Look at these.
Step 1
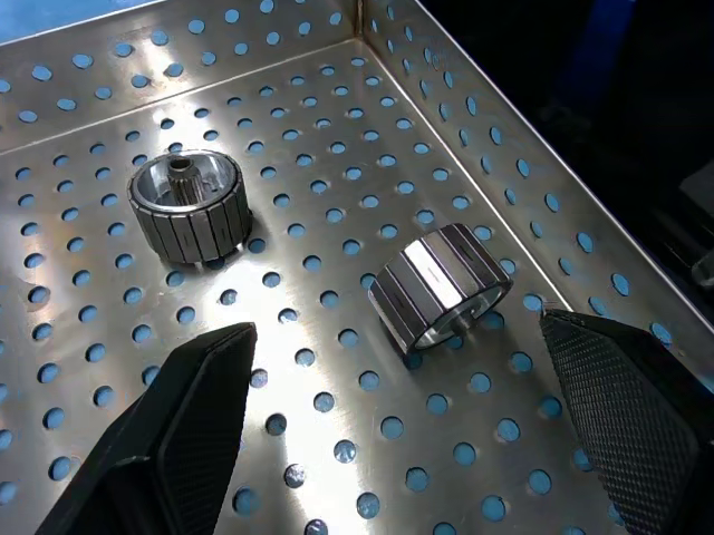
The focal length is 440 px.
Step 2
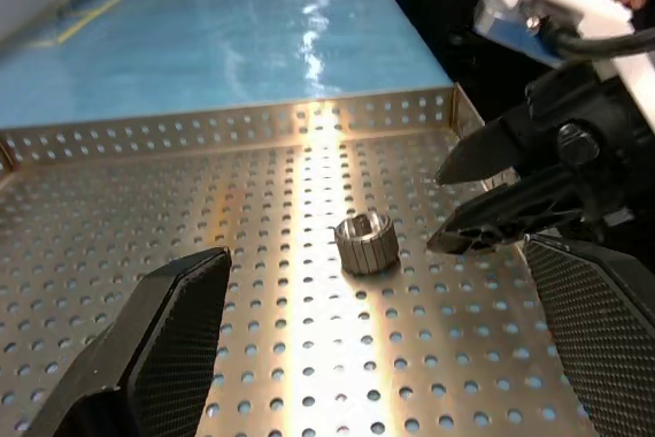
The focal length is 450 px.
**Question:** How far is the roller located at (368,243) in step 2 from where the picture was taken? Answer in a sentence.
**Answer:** In camera coordinates, the roller located at (368,243) in step 2 has a depth of 0.245 meters.

